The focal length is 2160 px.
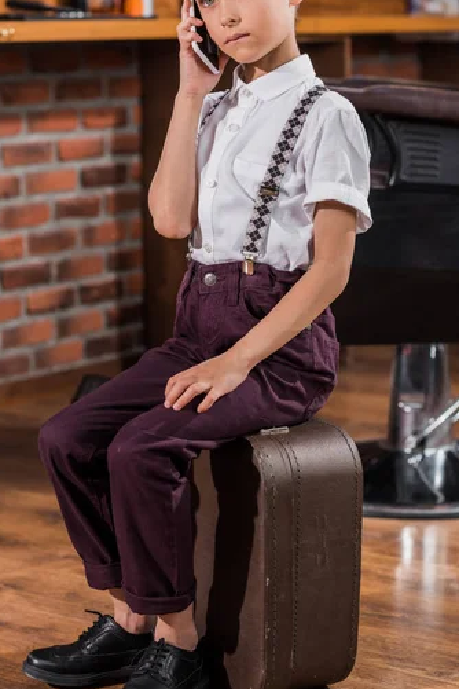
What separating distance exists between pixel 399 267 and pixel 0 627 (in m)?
1.07

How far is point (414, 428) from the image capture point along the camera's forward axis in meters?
4.40

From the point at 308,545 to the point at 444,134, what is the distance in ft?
3.95

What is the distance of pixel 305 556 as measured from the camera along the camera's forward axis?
110 inches

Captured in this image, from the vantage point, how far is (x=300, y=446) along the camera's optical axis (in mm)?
2791

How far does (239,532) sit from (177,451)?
0.59 feet

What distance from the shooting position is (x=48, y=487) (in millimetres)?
4401

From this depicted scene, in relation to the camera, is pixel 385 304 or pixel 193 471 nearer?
pixel 193 471

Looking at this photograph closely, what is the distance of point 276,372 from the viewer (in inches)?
111

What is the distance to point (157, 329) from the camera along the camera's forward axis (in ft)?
19.5

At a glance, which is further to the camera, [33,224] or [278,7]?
[33,224]

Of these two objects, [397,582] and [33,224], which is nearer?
[397,582]

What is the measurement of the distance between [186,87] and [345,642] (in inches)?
30.5

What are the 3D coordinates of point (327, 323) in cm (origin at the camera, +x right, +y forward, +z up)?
(13, 293, 3)

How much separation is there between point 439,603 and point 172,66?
8.32 ft

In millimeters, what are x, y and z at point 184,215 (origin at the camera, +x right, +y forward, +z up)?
(-60, 2916, 174)

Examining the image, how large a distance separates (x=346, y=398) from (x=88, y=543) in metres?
2.67

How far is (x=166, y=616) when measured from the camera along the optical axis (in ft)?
9.08

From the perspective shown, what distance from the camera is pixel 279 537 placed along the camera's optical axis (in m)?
2.76

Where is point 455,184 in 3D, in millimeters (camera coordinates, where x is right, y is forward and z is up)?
(401, 3830, 282)

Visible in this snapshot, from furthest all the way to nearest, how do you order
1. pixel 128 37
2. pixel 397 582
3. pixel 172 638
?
pixel 128 37, pixel 397 582, pixel 172 638

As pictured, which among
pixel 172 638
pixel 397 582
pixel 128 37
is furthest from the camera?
pixel 128 37

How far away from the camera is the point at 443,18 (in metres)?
6.34
